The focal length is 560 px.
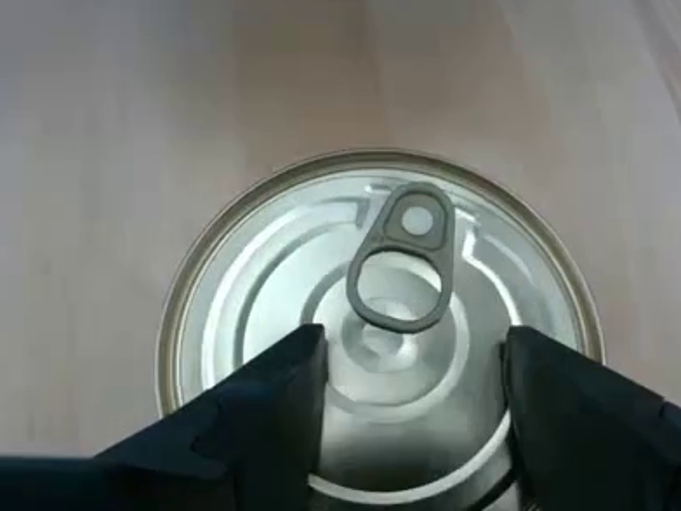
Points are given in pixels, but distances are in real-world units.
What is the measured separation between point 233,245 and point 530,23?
0.101 m

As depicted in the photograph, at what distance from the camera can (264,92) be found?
0.149 meters

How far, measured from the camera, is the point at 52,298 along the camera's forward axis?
13.1 cm

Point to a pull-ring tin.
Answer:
(383, 317)

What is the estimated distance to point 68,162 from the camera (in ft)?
0.469

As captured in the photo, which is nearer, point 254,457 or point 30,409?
point 254,457

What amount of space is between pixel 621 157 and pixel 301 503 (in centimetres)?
11.0

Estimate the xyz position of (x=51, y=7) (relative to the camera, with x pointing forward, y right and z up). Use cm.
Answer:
(16.0, -8.1, 7.0)

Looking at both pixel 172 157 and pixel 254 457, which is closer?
pixel 254 457

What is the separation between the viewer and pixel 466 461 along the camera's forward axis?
129 mm

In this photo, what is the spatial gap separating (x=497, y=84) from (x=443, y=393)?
8.1 centimetres

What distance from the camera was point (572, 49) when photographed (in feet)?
0.489

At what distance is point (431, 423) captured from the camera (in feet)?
0.438

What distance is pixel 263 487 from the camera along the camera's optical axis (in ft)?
0.219

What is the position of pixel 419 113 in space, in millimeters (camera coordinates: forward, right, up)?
(145, 21, 37)

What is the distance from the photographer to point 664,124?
13.9cm

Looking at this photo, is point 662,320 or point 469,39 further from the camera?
point 469,39

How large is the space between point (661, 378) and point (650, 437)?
64mm
